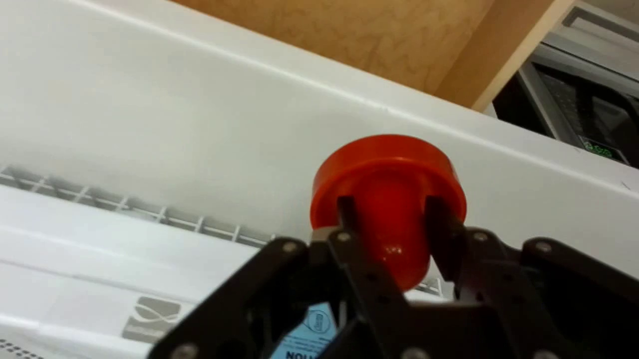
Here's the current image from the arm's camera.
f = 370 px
(1) how far away is the microwave seen at (574,99) from the camera in this shot
[A] 0.580 metres [B] 0.305 metres [C] 1.102 metres [D] 2.094 metres
Solution: A
(2) Say the depth of the surface at (128,310).
[A] 0.130 metres [B] 0.186 metres [C] 0.264 metres
Solution: C
(3) Depth of the surface at (483,197) from the viewer?
[A] 0.103 metres [B] 0.176 metres [C] 0.301 metres
Solution: C
(4) what is distance of the surface at (12,227) to the camera
[A] 0.452 metres [B] 0.284 metres
Solution: B
(5) What distance is the surface at (409,191) from the camera at?
[A] 0.088 metres [B] 0.025 metres [C] 0.047 metres [D] 0.166 metres
Solution: D
